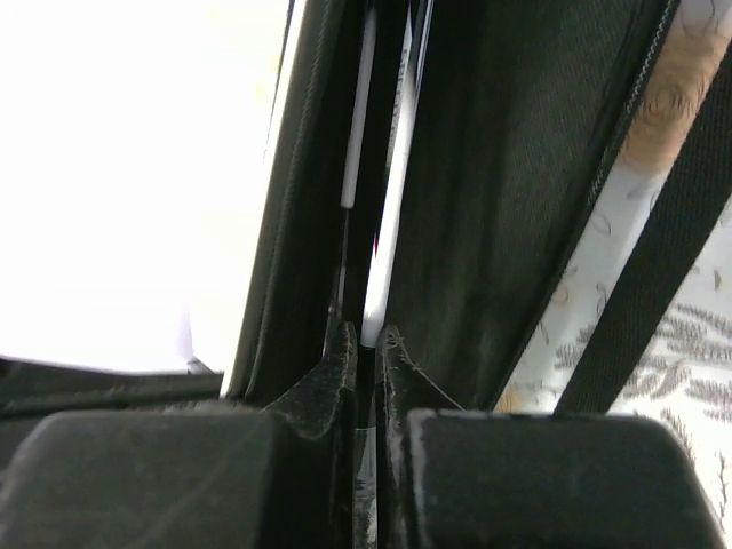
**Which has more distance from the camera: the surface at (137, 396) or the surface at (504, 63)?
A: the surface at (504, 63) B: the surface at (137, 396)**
A

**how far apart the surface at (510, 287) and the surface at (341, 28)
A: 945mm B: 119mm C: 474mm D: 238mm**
B

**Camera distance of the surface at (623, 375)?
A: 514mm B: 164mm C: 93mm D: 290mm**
B

